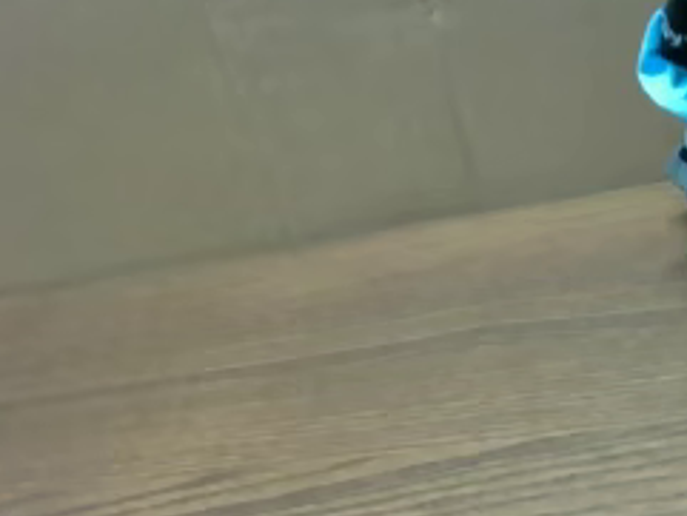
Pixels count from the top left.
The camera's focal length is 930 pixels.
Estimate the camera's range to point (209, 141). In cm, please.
That's 67.2 cm.
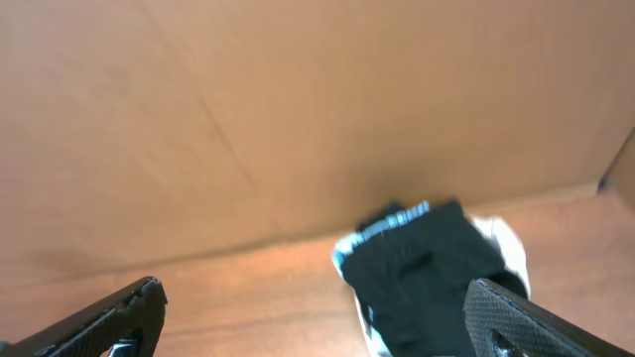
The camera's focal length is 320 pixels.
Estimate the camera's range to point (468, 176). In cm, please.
That's 60.9 cm.
